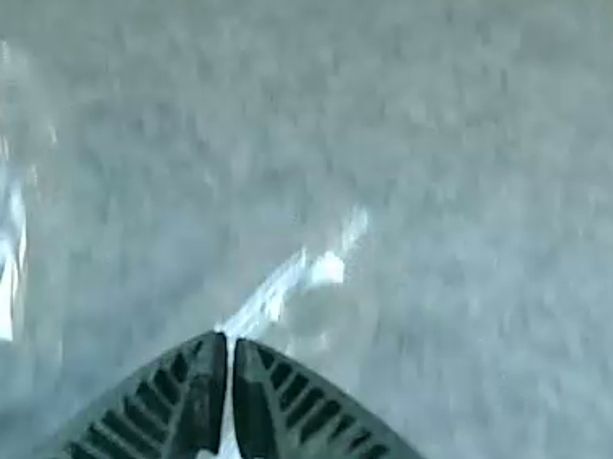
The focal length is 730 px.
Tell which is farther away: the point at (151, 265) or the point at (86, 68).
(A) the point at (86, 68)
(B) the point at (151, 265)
(A)
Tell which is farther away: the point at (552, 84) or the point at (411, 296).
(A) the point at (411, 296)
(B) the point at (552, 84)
(B)
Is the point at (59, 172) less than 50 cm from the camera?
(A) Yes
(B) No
(A)
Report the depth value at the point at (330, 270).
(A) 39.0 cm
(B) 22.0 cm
(B)
